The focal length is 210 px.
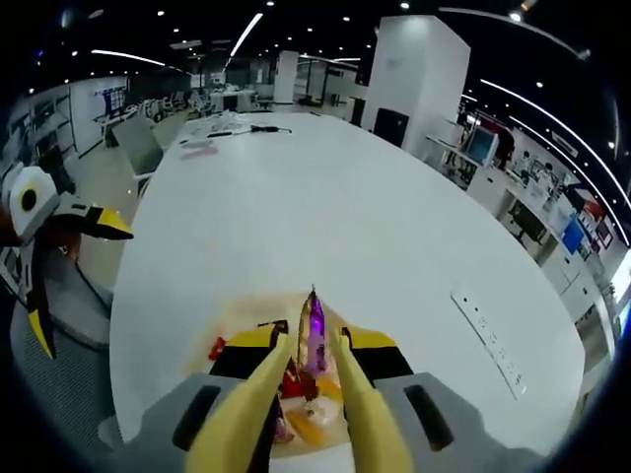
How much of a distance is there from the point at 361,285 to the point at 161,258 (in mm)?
351

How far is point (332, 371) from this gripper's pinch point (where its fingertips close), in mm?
119

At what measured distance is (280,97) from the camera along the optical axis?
5295mm

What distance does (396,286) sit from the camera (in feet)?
1.078

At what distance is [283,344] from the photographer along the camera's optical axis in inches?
3.41

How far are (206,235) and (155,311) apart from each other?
6.98 inches

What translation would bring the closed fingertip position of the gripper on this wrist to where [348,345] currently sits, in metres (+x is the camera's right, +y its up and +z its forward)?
(0.005, 0.007, -0.045)

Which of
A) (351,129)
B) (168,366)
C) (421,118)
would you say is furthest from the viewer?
(421,118)

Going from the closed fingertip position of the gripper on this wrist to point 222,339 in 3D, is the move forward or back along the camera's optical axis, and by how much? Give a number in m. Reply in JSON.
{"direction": "forward", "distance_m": 0.083}

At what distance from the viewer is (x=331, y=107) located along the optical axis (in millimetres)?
5544

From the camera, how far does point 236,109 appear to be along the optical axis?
14.389 ft

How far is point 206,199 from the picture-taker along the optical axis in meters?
0.443

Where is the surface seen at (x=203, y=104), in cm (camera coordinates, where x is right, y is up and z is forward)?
(-315.4, 384.3, 452.8)

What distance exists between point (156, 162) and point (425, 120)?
298.6cm

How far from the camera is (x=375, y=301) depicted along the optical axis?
303 millimetres

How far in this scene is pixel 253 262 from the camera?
0.328 m

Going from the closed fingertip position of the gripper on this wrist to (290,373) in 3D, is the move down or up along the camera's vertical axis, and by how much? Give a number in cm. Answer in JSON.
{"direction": "down", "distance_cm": 9.4}

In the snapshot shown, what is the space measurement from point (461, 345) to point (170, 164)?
0.936 metres

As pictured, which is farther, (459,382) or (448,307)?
(448,307)

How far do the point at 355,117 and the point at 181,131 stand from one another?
297.5 centimetres

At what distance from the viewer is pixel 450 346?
24.4 centimetres

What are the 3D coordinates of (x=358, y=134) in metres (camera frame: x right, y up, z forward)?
(0.278, 0.625, 1.135)

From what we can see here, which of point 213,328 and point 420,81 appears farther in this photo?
point 420,81

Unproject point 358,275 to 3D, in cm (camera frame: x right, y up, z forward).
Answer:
(7.6, -6.3, 33.9)

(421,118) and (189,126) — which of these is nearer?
(189,126)

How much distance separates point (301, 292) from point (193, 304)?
0.158 m

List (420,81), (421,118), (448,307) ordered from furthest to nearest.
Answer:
(421,118)
(420,81)
(448,307)
